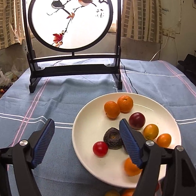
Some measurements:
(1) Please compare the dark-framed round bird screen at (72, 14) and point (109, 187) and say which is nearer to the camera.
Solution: Point (109, 187)
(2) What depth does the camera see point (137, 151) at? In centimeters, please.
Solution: Roughly 6.9 cm
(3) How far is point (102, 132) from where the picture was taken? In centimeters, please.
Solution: Roughly 25.5 cm
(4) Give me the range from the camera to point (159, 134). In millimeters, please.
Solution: Roughly 245 mm
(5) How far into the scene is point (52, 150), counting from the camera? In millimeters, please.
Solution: Roughly 209 mm
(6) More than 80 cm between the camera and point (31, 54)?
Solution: No
